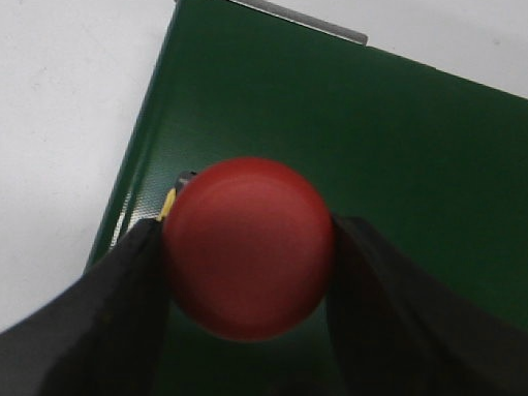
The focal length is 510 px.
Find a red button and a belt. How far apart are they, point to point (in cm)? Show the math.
Red button: at (248, 261), depth ≈ 10.9 cm
Belt: at (411, 170), depth ≈ 20.1 cm
Gap across the image ≈ 6.6 cm
Depth gap = 20.1 - 10.9 = 9.2 cm
Distance = √(gap across the image² + depth gap²) = √(6.6² + 9.2²) = 11.3 cm
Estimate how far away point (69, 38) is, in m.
0.261
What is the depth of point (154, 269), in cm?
10.7
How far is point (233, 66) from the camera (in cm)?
19.8
